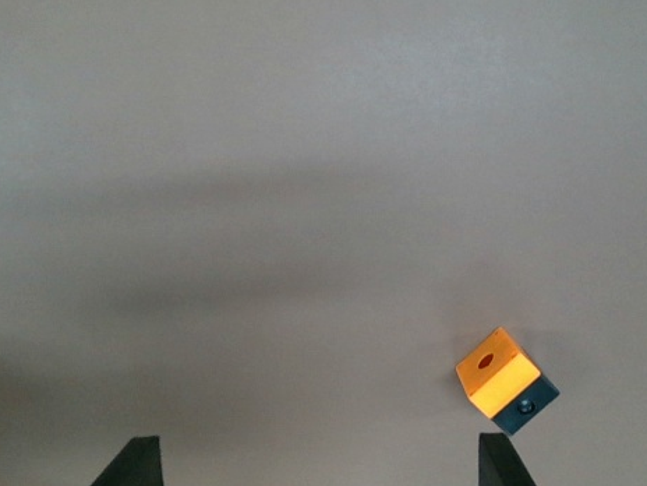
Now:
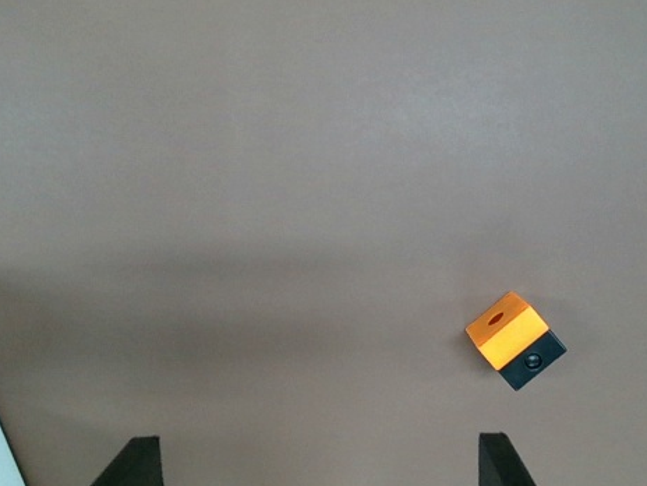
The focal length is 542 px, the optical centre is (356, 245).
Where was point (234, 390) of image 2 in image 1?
[225, 443]
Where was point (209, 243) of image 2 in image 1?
[183, 302]
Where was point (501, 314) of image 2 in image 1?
[491, 357]
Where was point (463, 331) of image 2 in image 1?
[453, 370]
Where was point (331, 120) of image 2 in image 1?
[299, 167]
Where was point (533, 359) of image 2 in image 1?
[525, 404]
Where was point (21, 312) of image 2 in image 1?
out of view
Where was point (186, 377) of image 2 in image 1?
[174, 435]
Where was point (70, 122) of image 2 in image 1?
[20, 188]
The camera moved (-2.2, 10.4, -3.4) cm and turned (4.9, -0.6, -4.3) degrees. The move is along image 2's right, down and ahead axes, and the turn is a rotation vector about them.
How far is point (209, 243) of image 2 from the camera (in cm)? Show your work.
Match in image 1: (183, 302)
Lens distortion: small
Without the rotation = (183, 302) rotated by (-4.9, 0.6, 4.3) degrees = (182, 336)
Disparity in y = 336 - 243 = 93 px
Pixels from centre = 336 - 245 = 91 px
Depth = (focal length · move down - pixels from centre · move ahead) / disparity = (542 · 10.4 - 91 · (-3.4)) / 93 = (5636.8 - (-309.4)) / 93 = 5946.2 / 93 = 63.9 cm
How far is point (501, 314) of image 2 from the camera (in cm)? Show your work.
Match in image 1: (491, 357)
Lens distortion: small
Without the rotation = (491, 357) rotated by (-4.9, 0.6, 4.3) degrees = (489, 417)
Disparity in y = 417 - 314 = 103 px
Pixels from centre = 417 - 245 = 172 px
Depth = (focal length · move down - pixels from centre · move ahead) / disparity = (542 · 10.4 - 172 · (-3.4)) / 103 = (5636.8 - (-584.8)) / 103 = 6221.6 / 103 = 60.4 cm
